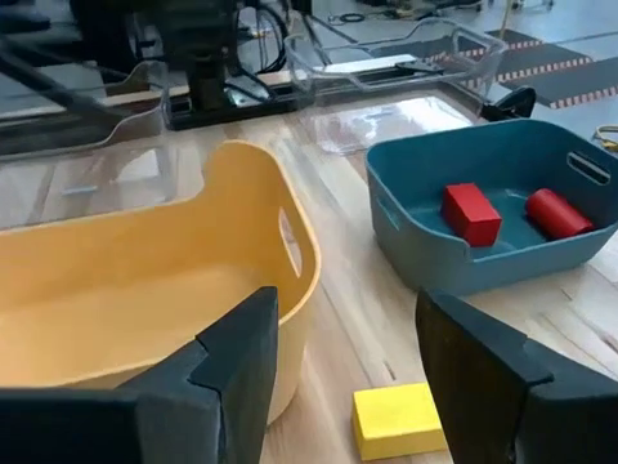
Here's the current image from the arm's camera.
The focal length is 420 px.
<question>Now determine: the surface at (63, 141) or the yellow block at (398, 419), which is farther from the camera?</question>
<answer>the surface at (63, 141)</answer>
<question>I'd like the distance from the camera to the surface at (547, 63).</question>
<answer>316.2 cm</answer>
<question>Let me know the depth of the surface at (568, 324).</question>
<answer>32.0 cm</answer>
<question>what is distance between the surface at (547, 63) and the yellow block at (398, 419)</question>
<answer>367.3 cm</answer>
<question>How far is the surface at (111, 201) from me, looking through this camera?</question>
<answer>46.8 cm</answer>
